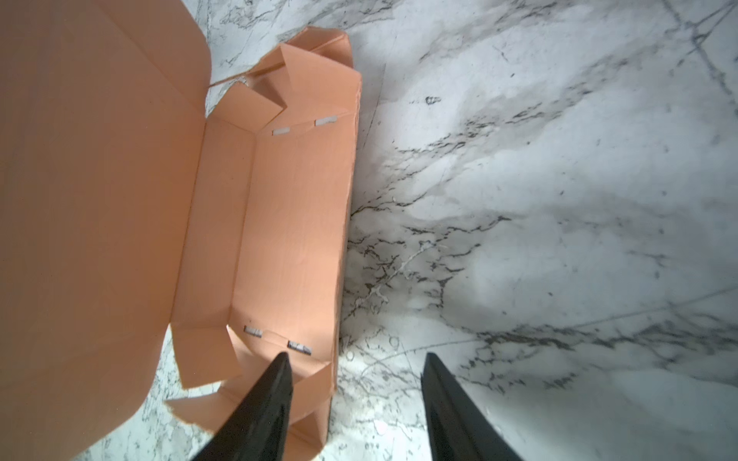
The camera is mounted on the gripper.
* **the paper box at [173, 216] approach depth from the jaw tips:** 3 inches
* **Image vertical correction to aim the fingers at the paper box:** up
* **the paper box side relative to gripper (left/right):** left
